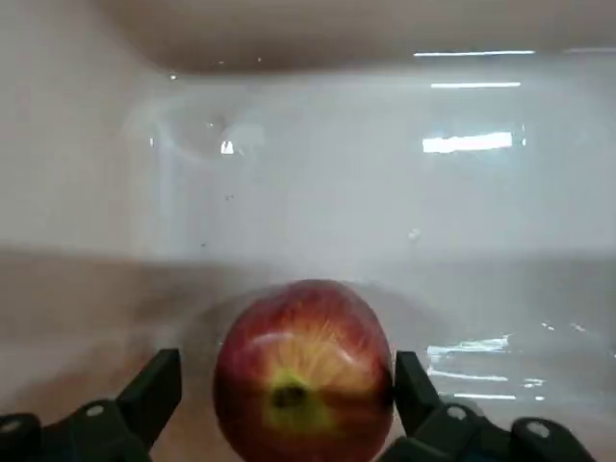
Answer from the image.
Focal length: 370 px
Quick one: depth of the spot at (x=497, y=230)? 18.4 cm
Find an apple and give the pixel. (x=303, y=371)
